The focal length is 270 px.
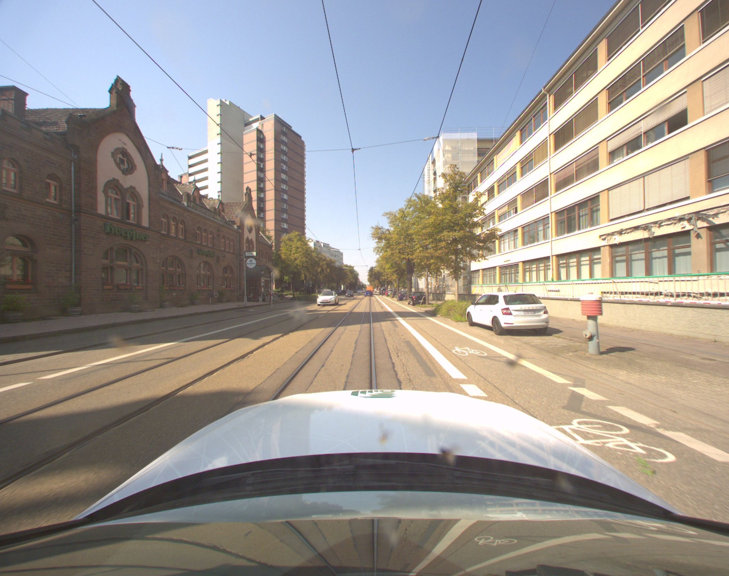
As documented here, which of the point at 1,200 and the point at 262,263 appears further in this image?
the point at 262,263

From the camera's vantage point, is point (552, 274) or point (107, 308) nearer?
point (107, 308)

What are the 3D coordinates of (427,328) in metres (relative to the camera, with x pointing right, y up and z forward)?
(2.29, -1.65, 10.76)

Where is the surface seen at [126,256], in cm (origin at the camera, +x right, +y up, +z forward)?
(-1494, 181, 1678)

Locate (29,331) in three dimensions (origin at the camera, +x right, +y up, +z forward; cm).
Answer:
(-1173, -154, 943)

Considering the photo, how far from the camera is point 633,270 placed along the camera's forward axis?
19.2m

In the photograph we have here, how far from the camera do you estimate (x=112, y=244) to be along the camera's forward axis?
15.5 meters

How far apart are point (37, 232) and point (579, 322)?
2411 cm

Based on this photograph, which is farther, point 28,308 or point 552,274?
point 552,274

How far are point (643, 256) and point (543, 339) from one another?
55.8 ft

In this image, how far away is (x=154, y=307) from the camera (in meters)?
18.4

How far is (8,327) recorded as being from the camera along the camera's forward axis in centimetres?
1003

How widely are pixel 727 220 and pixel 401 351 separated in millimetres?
19101

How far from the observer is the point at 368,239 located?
33170 mm

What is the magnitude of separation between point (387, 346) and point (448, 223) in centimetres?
977

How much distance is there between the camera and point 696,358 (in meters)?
5.76

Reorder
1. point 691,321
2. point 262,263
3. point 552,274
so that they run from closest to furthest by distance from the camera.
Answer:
point 691,321
point 552,274
point 262,263

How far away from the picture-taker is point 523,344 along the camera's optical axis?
7772 millimetres

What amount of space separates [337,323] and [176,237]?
16699 millimetres

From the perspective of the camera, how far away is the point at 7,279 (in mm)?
11471

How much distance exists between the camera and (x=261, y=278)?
31.4 metres

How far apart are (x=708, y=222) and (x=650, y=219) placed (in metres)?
3.10

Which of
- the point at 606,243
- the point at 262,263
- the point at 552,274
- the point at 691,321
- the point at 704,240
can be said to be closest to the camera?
the point at 691,321
